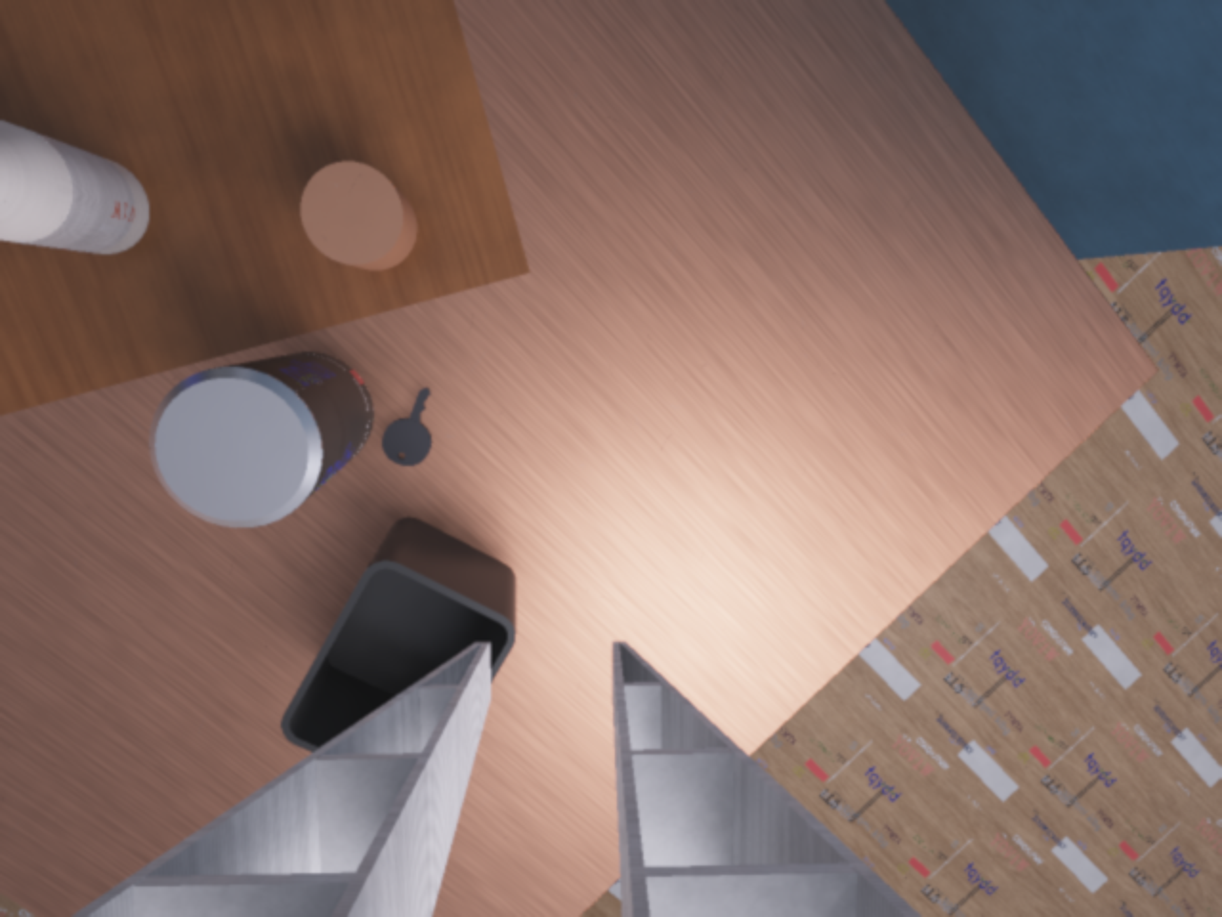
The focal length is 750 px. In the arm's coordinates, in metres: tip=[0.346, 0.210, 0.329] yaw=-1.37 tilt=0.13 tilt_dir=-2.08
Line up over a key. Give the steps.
Key: pixel (409, 436)
Spot straight below the gripper: (530, 444)
Offset right in the image ≈ -0.068 m
Offset up in the image ≈ 0.007 m
Image right, in the arm's axes = (cos(yaw), sin(yaw)) = (cos(-1.37), sin(-1.37)) = (0.199, -0.980)
Image up, in the arm's axes = (-sin(yaw), cos(yaw)) = (0.980, 0.199)
Move = offset right × image right + offset up × image up = -0.068 × (0.199, -0.980) + 0.007 × (0.980, 0.199) = (-0.007, 0.068) m
Target = tip + move = (0.346, 0.210) + (-0.007, 0.068) = (0.339, 0.278) m
Length of the move = √((-0.007)² + 0.068²) = 0.068 m
Already lined up (within 0.02 m)? 0.068 ≥ 0.02, so no
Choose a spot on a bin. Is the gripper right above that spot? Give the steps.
Bin: pixel (403, 629)
Spot straight below the gripper: (530, 444)
Offset right in the image ≈ -0.077 m
Offset up in the image ≈ -0.109 m
Image right, in the arm's axes = (cos(yaw), sin(yaw)) = (cos(-1.37), sin(-1.37)) = (0.199, -0.980)
Image up, in the arm's axes = (-sin(yaw), cos(yaw)) = (0.980, 0.199)
Move = offset right × image right + offset up × image up = -0.077 × (0.199, -0.980) + (-0.109) × (0.980, 0.199) = (-0.122, 0.054) m
Target = tip + move = (0.346, 0.210) + (-0.122, 0.054) = (0.224, 0.264) m
Length of the move = √((-0.122)² + 0.054²) = 0.133 m
Lined up (within 0.02 m)? 0.133 ≥ 0.02, so no
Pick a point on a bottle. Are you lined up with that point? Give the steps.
Bottle: pixel (65, 195)
Spot straight below the gripper: (530, 444)
Offset right in the image ≈ -0.194 m
Offset up in the image ≈ 0.124 m
Image right, in the arm's axes = (cos(yaw), sin(yaw)) = (cos(-1.37), sin(-1.37)) = (0.199, -0.980)
Image up, in the arm's axes = (-sin(yaw), cos(yaw)) = (0.980, 0.199)
Move = offset right × image right + offset up × image up = -0.194 × (0.199, -0.980) + 0.124 × (0.980, 0.199) = (0.083, 0.215) m
Target = tip + move = (0.346, 0.210) + (0.083, 0.215) = (0.429, 0.425) m
Length of the move = √(0.083² + 0.215²) = 0.230 m
Lined up (within 0.02 m)? 0.230 ≥ 0.02, so no
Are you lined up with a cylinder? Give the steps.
Cylinder: pixel (358, 216)
Spot straight below the gripper: (530, 444)
Offset right in the image ≈ -0.079 m
Offset up in the image ≈ 0.120 m
Image right, in the arm's axes = (cos(yaw), sin(yaw)) = (cos(-1.37), sin(-1.37)) = (0.199, -0.980)
Image up, in the arm's axes = (-sin(yaw), cos(yaw)) = (0.980, 0.199)
Move = offset right × image right + offset up × image up = -0.079 × (0.199, -0.980) + 0.120 × (0.980, 0.199) = (0.102, 0.101) m
Target = tip + move = (0.346, 0.210) + (0.102, 0.101) = (0.448, 0.311) m
Length of the move = √(0.102² + 0.101²) = 0.144 m
Lined up (within 0.02 m)? 0.144 ≥ 0.02, so no
